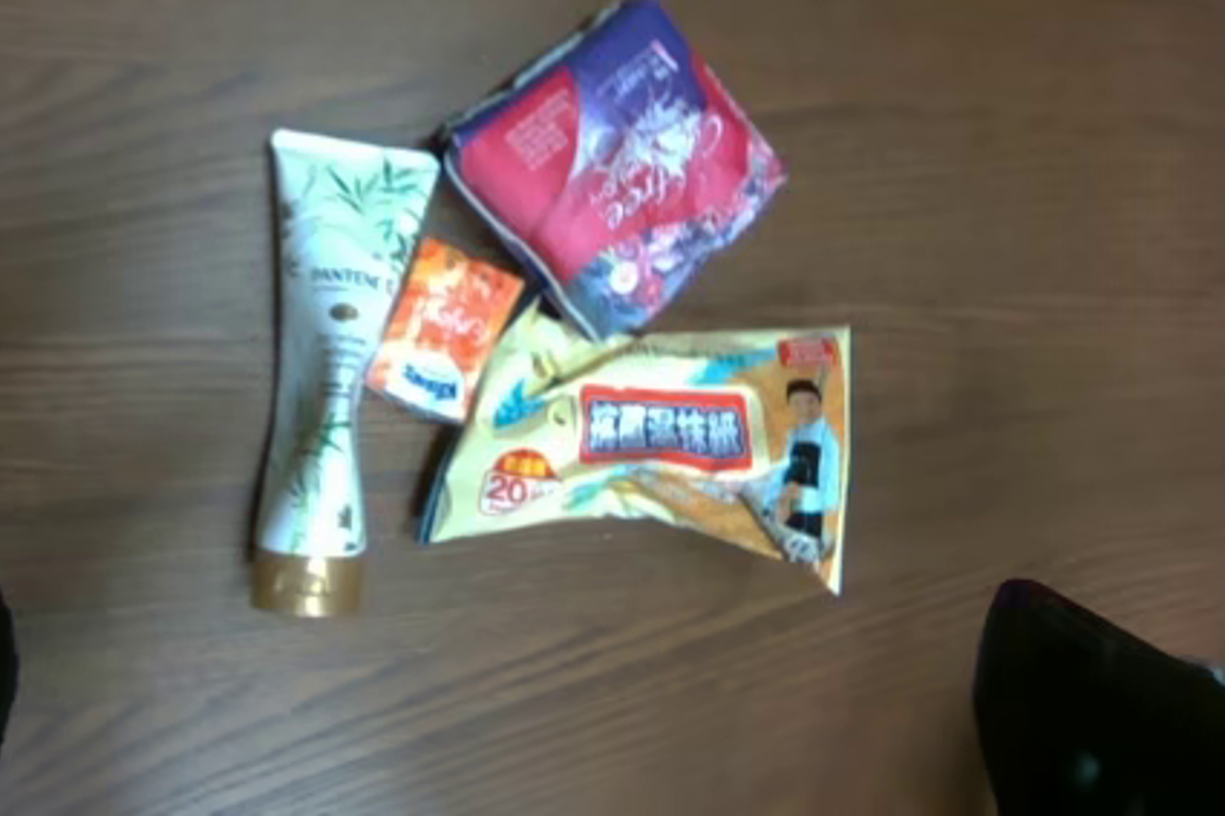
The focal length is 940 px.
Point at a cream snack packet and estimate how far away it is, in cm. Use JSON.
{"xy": [678, 428], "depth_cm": 46.2}
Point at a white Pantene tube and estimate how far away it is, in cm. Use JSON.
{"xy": [350, 183], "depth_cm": 42.7}
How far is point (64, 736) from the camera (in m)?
0.406
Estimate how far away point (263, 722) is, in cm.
43.4
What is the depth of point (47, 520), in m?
0.405
